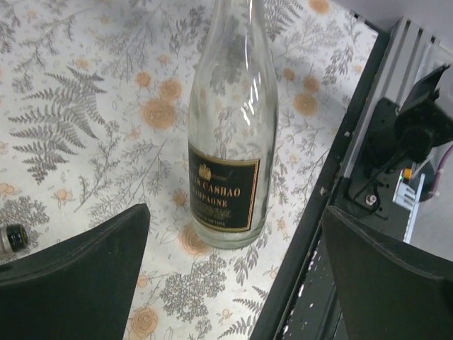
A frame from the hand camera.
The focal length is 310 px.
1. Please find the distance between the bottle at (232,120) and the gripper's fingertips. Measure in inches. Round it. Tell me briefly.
The bottle at (232,120) lies roughly 4 inches from the fingertips.
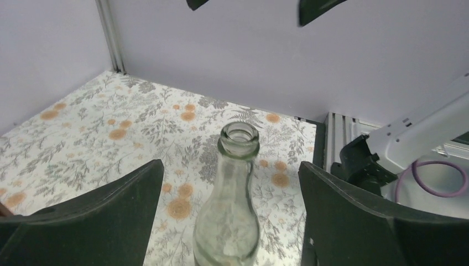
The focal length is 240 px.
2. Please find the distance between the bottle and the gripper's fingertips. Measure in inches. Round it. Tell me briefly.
The bottle lies roughly 5 inches from the fingertips.
